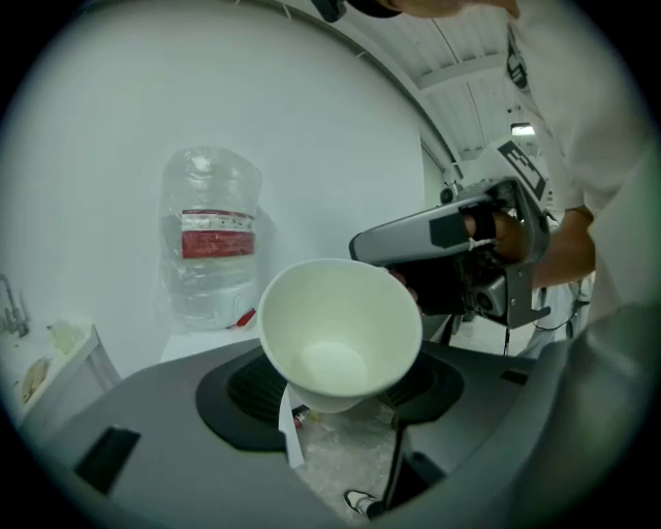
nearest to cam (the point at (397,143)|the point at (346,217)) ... point at (346,217)
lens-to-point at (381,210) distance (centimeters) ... 98.0
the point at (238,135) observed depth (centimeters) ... 44.6
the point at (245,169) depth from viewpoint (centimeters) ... 32.5
